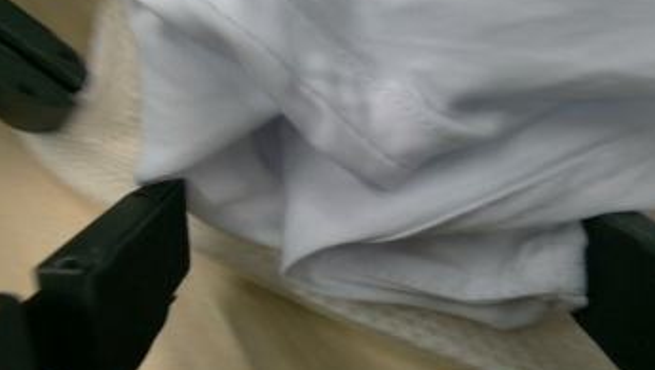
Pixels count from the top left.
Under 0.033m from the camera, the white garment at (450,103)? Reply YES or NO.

NO.

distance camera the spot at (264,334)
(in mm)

107mm.

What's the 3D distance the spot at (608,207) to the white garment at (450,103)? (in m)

0.04m.

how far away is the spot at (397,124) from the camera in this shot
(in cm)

8cm.

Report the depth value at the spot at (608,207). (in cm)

8cm.

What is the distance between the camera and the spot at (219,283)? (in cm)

10cm.

